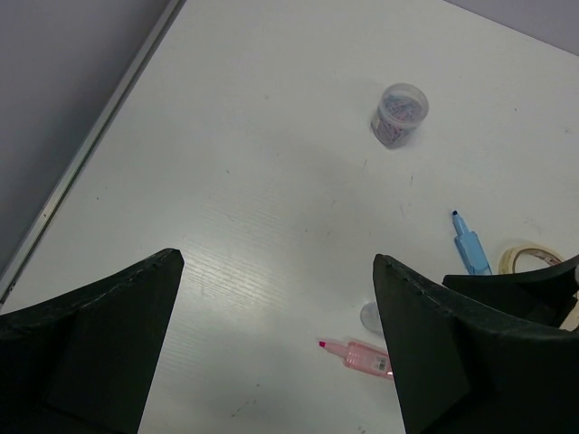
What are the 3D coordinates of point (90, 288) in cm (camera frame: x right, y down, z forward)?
(-5.6, 1.9, 9.9)

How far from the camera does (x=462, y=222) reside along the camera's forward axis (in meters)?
0.439

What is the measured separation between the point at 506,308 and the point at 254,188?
0.918ft

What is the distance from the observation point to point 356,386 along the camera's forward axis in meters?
0.379

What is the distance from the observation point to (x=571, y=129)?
51.2 cm

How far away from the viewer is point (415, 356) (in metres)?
0.099

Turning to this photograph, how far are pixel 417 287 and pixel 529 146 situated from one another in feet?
1.674

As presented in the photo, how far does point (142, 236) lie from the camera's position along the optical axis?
392 millimetres

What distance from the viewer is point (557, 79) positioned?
0.535 metres

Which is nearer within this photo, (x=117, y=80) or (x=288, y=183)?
(x=288, y=183)

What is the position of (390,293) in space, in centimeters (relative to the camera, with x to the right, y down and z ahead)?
(3.5, 2.6, 12.4)

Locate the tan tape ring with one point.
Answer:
[529, 258]

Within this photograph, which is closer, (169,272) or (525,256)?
(169,272)

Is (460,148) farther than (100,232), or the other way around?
(460,148)

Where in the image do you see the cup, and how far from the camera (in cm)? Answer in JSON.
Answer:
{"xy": [399, 114], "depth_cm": 42.5}

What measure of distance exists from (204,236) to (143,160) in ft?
0.384

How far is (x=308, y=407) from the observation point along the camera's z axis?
0.368 meters

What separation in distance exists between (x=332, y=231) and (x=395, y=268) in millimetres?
301

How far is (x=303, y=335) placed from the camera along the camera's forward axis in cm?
38.6
